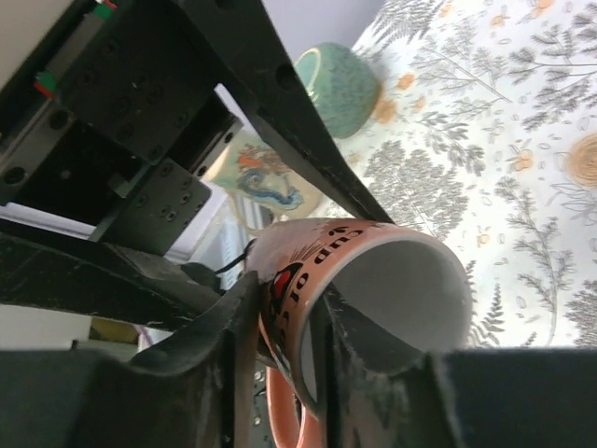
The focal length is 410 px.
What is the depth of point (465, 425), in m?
0.031
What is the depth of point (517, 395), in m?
0.031
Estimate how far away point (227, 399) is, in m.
0.079
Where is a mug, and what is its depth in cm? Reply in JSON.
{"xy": [395, 273], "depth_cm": 15.2}
